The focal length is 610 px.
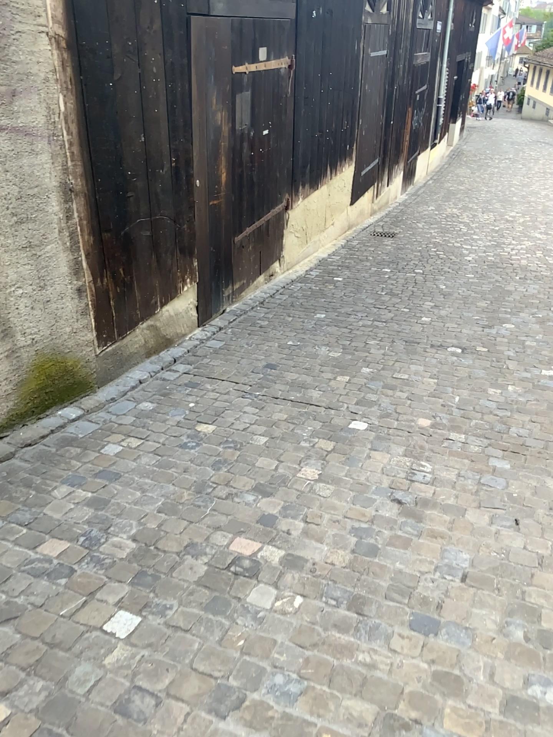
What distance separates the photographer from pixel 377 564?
2236 millimetres

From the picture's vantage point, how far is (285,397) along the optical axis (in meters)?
3.65

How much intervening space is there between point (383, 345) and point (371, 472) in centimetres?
183

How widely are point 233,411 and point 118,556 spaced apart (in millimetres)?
1334

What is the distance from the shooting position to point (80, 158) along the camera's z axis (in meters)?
3.06

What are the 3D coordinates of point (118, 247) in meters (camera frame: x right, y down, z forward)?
(-0.90, -0.65, 3.52)

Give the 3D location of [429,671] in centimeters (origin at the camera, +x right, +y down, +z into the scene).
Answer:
(45, 90, 179)

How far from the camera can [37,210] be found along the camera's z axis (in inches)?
113

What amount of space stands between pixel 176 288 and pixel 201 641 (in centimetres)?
290

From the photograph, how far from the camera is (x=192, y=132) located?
417cm

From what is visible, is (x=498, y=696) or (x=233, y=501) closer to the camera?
(x=498, y=696)

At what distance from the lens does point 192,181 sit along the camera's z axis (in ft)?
14.1

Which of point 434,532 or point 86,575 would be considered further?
point 434,532

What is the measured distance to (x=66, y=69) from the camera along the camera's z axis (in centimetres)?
287

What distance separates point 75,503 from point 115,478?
0.80ft

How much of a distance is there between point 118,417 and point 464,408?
77.1 inches

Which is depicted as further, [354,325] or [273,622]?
[354,325]

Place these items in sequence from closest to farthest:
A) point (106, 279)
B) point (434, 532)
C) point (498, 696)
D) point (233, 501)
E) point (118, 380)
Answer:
point (498, 696), point (434, 532), point (233, 501), point (106, 279), point (118, 380)

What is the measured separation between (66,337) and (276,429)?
1.21 meters

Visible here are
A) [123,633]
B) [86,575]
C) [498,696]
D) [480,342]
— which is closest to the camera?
[498,696]

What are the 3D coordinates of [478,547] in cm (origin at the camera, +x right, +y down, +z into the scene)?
(77, 71, 234)

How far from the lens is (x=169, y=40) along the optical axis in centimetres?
371

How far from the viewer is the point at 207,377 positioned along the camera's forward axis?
392cm
